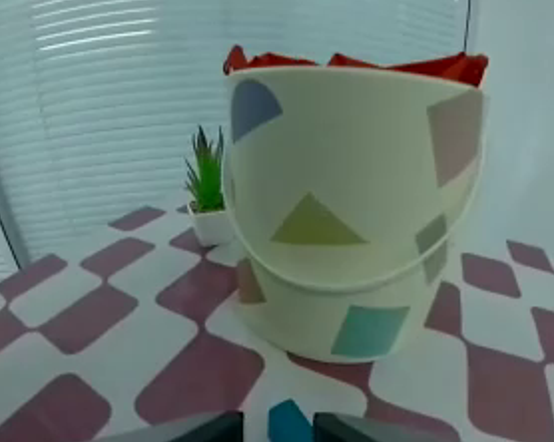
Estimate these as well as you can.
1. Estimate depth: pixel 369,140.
139 mm
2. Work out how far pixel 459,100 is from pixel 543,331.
249 mm
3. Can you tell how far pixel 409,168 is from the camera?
143 mm
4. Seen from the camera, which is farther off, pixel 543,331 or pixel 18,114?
Pixel 18,114
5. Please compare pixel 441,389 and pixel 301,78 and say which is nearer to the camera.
Pixel 301,78
